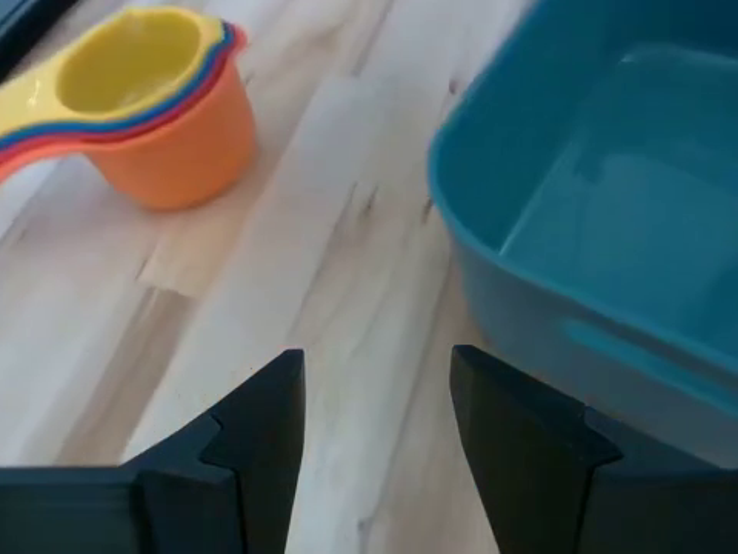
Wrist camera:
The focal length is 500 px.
Relative to the camera, is the point at (116,120) nearer than the point at (598,77)?
Yep.
Estimate how far from the lens the point at (449,305) is.
20.2 cm.
What's the depth to the point at (683,91)?
24.1 cm.
